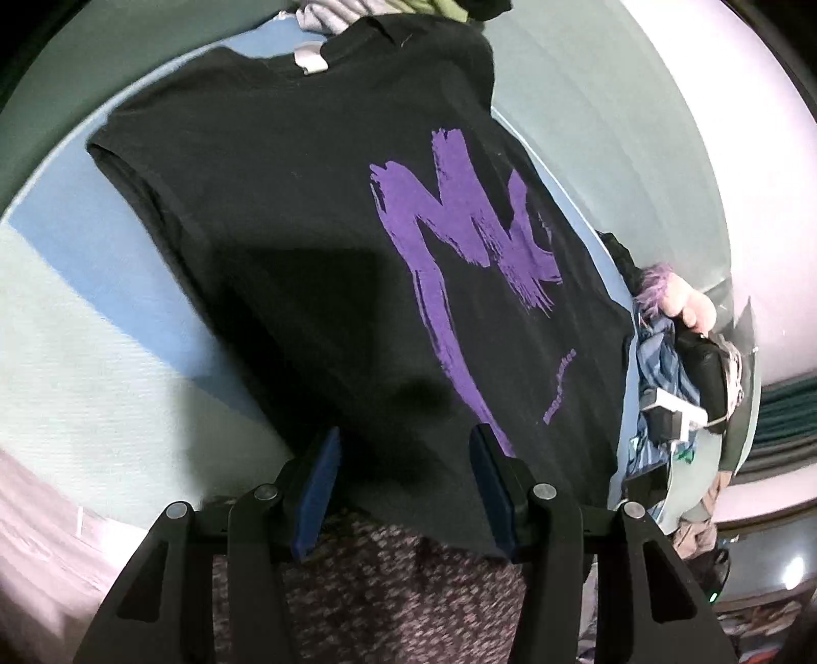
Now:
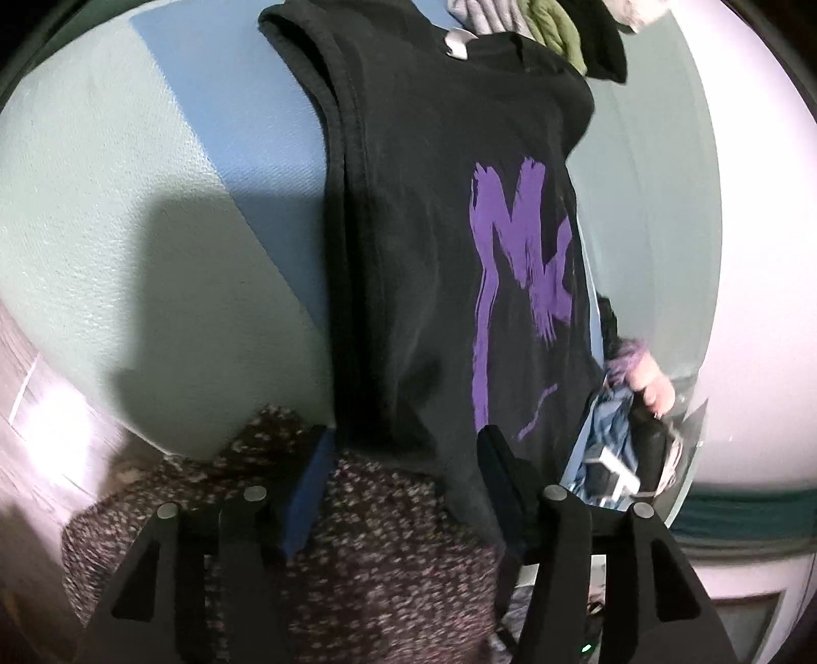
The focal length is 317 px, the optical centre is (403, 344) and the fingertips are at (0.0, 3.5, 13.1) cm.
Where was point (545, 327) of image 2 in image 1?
[535, 295]
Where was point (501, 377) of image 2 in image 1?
[492, 371]
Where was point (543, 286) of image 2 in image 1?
[515, 254]
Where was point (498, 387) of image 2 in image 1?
[494, 383]
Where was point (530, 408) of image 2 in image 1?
[547, 386]
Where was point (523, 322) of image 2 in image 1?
[503, 302]
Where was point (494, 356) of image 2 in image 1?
[472, 354]
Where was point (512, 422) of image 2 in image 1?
[527, 410]
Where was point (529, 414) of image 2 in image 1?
[548, 393]
